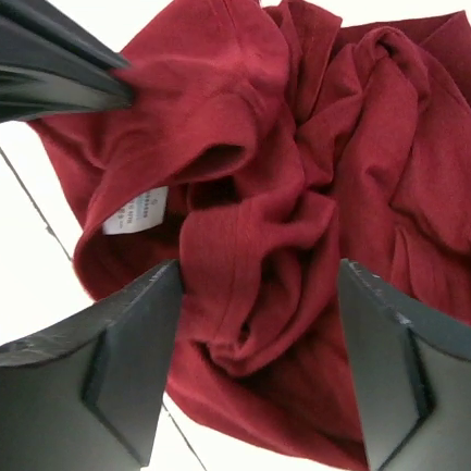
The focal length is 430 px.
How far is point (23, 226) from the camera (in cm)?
31.9
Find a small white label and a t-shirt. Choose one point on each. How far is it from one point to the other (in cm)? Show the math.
Small white label: at (145, 211), depth ≈ 17.8 cm
T-shirt: at (309, 143), depth ≈ 19.2 cm
Gap across the image ≈ 7.6 cm
Depth gap = 19.2 - 17.8 = 1.4 cm
Distance = sqrt(gap across the image^2 + depth gap^2) = sqrt(7.6^2 + 1.4^2) = 7.7 cm
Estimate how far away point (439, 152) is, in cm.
17.8
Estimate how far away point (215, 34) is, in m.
0.190
